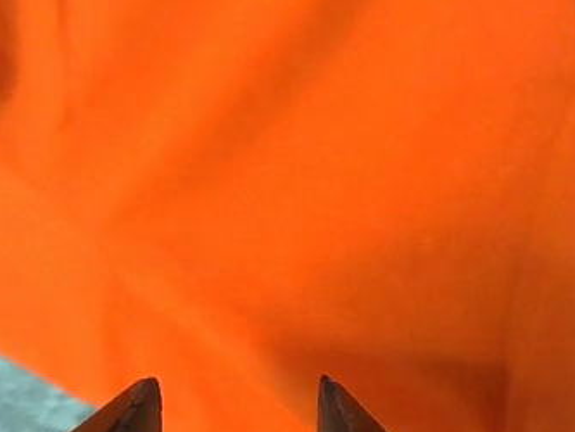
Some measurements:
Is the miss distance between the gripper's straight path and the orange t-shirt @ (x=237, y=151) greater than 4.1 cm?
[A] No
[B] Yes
A
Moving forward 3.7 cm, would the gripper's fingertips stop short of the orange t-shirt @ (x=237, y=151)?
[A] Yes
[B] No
A
